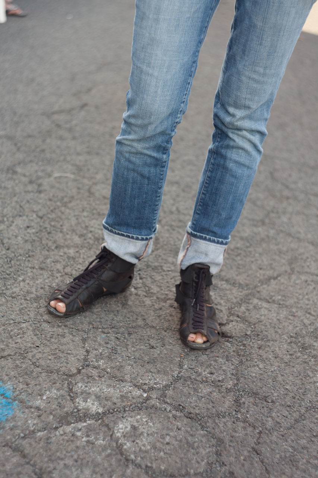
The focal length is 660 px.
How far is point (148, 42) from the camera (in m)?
1.427
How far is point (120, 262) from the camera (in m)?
1.681
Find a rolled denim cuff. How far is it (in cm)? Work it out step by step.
Location: (127, 245)
Edges: (103, 236), (149, 253)
Span in pixels = √((149 − 103)² + (253 − 236)²) = 49 px
Physical span ≈ 12.3 cm
Distance from the camera = focal length × physical span ÷ span in pixels = 660 × 12.3 ÷ 49 = 165.7 cm
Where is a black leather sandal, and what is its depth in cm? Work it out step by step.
Location: (94, 283)
Edges: (49, 311), (130, 262)
Span in pixels = √((130 − 49)² + (311 − 262)²) = 95 px
Physical span ≈ 24.3 cm
Distance from the camera = focal length × physical span ÷ span in pixels = 660 × 24.3 ÷ 95 = 168.8 cm
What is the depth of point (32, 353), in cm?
153.9
